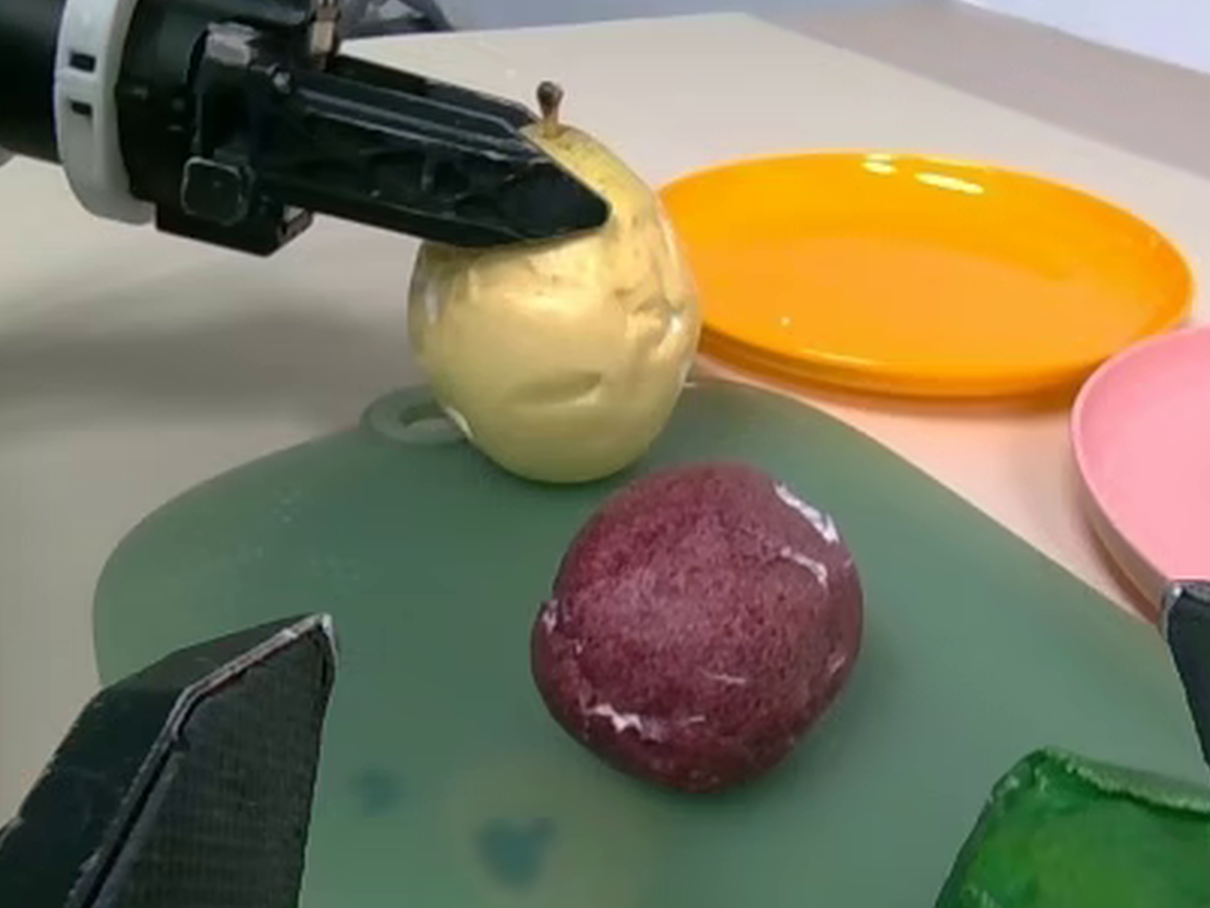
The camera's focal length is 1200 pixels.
the maroon fruit width across: 6 cm
distance from camera to the maroon fruit: 20 cm
